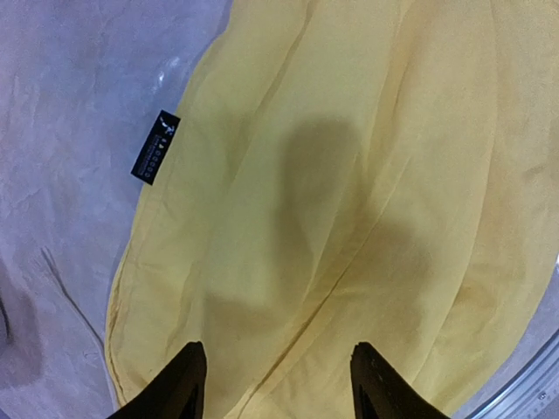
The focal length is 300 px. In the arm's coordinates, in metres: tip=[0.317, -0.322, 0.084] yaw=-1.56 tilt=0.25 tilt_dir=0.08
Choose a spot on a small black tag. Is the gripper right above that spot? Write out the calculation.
Small black tag: pixel (154, 150)
Going straight down, the gripper lands at: (280, 298)
Gap right in the picture ≈ -0.066 m
Gap up in the picture ≈ 0.070 m
Picture right, in the arm's axes = (cos(yaw), sin(yaw)) = (cos(-1.56), sin(-1.56)) = (0.011, -1.000)
Picture up, in the arm's axes = (-sin(yaw), cos(yaw)) = (1.000, 0.011)
Move = gap right × picture right + gap up × picture up = -0.066 × (0.011, -1.000) + 0.070 × (1.000, 0.011) = (0.069, 0.067) m
Target = tip + move = (0.317, -0.322) + (0.069, 0.067) = (0.386, -0.255) m
Length of the move = √(0.069² + 0.067²) = 0.096 m
Lined up (within 0.02 m)? 0.096 ≥ 0.02, so no
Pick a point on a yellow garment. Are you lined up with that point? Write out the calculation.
Yellow garment: pixel (355, 188)
Going straight down, the gripper lands at: (280, 298)
Gap right in the picture ≈ 0.035 m
Gap up in the picture ≈ 0.052 m
Picture right, in the arm's axes = (cos(yaw), sin(yaw)) = (cos(-1.56), sin(-1.56)) = (0.011, -1.000)
Picture up, in the arm's axes = (-sin(yaw), cos(yaw)) = (1.000, 0.011)
Move = gap right × picture right + gap up × picture up = 0.035 × (0.011, -1.000) + 0.052 × (1.000, 0.011) = (0.052, -0.034) m
Target = tip + move = (0.317, -0.322) + (0.052, -0.034) = (0.369, -0.356) m
Length of the move = √(0.052² + (-0.034)²) = 0.062 m
Lined up (within 0.02 m)? 0.062 ≥ 0.02, so no
